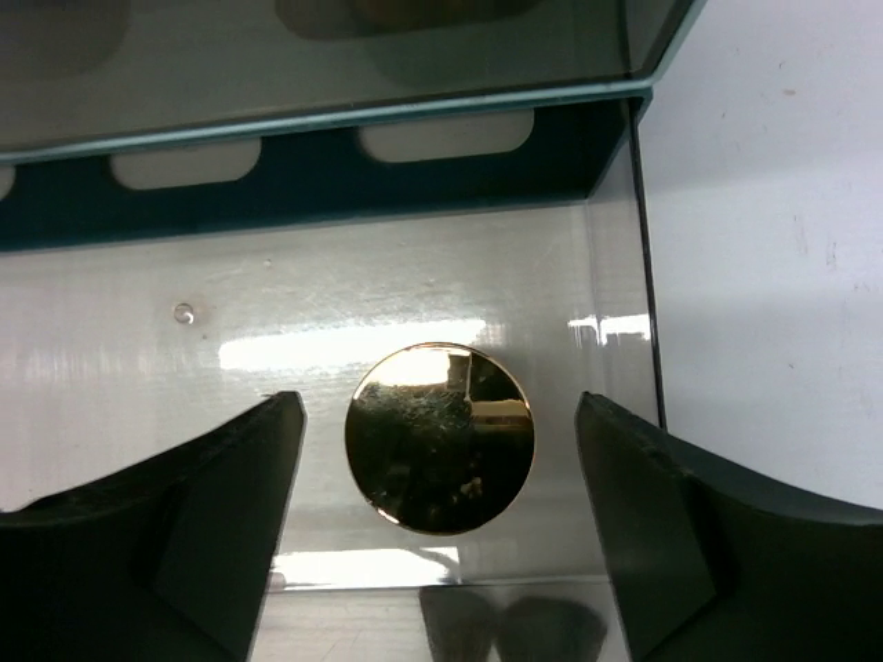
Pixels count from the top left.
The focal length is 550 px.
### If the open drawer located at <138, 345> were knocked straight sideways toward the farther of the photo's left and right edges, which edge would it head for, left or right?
right

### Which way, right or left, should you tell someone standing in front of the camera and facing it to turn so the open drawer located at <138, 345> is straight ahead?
right

